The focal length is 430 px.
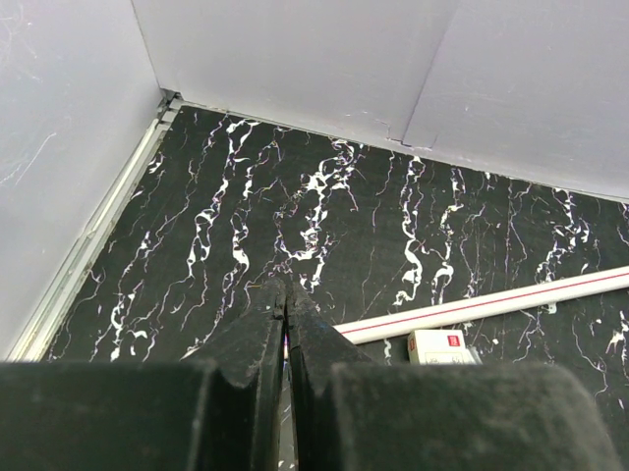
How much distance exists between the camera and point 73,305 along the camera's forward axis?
1.616ft

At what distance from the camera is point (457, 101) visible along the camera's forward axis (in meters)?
0.57

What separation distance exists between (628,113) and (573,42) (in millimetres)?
130

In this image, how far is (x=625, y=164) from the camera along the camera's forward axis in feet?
1.94

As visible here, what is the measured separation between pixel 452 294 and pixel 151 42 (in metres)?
0.54

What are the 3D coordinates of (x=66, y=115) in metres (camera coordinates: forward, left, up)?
(0.491, 0.297, 0.144)

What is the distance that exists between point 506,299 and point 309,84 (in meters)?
0.38

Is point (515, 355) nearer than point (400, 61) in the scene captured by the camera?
Yes

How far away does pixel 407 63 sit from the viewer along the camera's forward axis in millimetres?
535

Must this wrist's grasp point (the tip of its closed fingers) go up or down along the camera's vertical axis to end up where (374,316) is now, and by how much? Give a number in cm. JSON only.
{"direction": "down", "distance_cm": 7.8}

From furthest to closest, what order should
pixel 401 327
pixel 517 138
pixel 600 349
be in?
pixel 517 138 → pixel 600 349 → pixel 401 327

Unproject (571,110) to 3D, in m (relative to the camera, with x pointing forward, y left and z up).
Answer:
(0.541, -0.318, 0.155)

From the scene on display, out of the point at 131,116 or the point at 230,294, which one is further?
the point at 131,116

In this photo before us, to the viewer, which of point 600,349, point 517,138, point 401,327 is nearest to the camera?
point 401,327

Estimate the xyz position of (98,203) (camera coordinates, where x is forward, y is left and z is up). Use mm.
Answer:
(597, 313, 46)

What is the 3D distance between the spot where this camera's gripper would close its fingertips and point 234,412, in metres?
0.10

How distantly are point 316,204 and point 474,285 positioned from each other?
0.23 meters

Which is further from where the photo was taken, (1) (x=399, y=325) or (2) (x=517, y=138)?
(2) (x=517, y=138)

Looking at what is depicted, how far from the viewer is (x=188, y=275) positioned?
523mm

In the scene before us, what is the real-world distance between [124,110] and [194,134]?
0.10 metres

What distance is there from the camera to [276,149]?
630 millimetres

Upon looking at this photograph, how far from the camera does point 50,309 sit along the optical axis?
0.50 metres

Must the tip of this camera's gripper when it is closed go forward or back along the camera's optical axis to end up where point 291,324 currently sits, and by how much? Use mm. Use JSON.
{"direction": "back", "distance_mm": 45}

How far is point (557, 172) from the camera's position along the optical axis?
0.62m

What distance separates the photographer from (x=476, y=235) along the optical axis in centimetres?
58.1

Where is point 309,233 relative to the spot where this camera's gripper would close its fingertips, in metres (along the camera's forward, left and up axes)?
(0.415, -0.003, 0.022)

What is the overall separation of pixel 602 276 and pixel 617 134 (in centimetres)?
18.2
